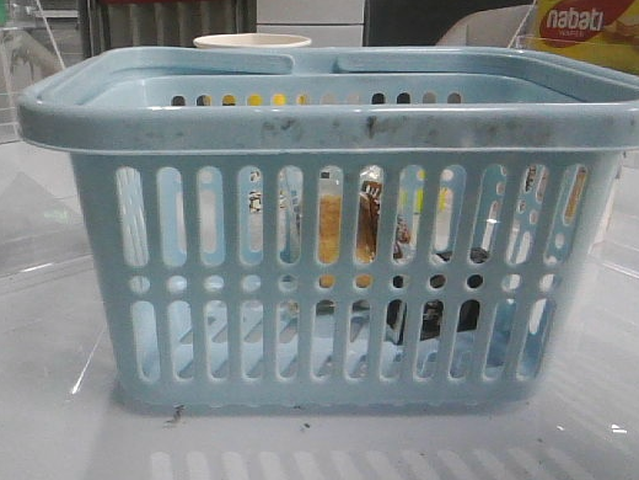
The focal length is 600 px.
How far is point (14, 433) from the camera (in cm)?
34.0
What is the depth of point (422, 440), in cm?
33.5
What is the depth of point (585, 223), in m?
0.302
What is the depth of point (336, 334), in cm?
32.4
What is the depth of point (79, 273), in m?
0.522
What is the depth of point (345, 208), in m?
0.290
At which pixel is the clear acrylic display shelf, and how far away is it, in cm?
(619, 36), 58.4 cm
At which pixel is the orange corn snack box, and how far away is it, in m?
(573, 202), 0.294 m
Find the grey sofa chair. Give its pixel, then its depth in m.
(499, 26), 1.625 m
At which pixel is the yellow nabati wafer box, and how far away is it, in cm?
(612, 17), 58.6 cm
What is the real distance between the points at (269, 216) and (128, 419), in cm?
15.3
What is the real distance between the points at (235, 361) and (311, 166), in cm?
11.9
